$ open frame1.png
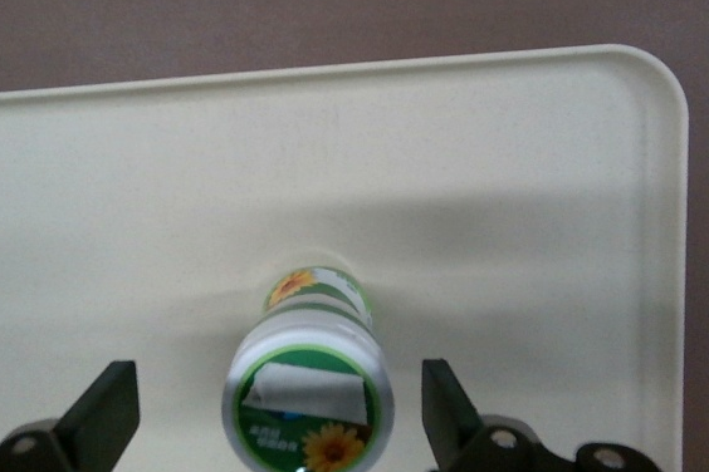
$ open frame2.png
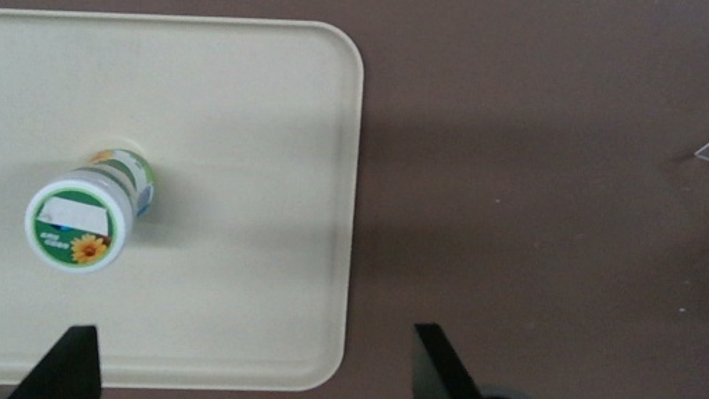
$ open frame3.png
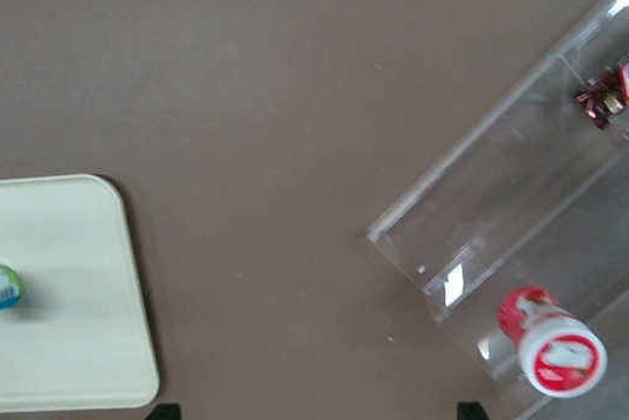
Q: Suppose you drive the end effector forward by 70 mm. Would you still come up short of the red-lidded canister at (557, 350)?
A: yes
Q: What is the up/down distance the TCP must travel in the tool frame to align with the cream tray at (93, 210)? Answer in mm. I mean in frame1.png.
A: up 37 mm
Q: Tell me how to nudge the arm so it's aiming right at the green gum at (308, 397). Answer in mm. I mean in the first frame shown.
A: right 9 mm / down 6 mm
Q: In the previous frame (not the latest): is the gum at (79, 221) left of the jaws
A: yes
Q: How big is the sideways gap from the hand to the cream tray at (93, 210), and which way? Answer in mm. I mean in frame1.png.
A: left 95 mm
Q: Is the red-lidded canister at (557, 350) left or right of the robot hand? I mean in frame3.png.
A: right
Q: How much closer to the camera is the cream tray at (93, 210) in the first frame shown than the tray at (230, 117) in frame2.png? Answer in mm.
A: 129 mm
